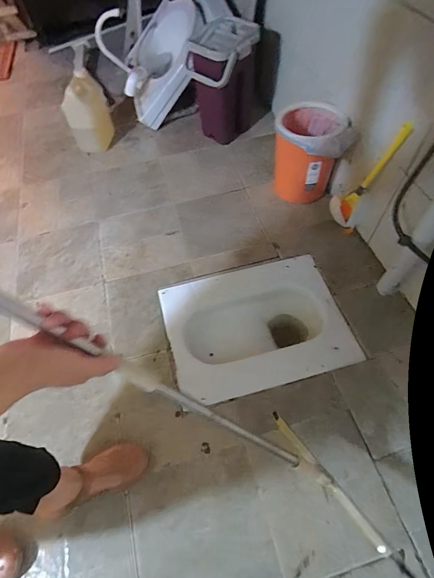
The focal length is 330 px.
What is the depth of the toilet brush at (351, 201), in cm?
101.9
